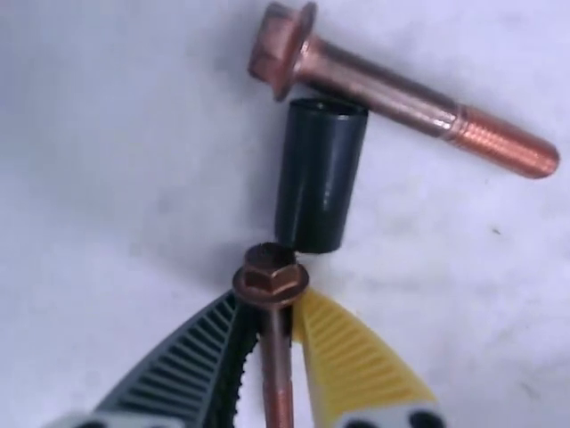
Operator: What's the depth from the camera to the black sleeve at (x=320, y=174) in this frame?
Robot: about 9.1cm
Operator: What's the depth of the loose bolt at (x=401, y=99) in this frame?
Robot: about 8.8cm
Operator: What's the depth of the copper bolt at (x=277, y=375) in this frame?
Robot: about 11.8cm
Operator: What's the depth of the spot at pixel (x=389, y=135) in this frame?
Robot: about 10.1cm
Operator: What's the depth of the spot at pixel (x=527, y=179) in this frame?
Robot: about 10.6cm
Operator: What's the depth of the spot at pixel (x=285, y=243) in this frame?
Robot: about 9.9cm
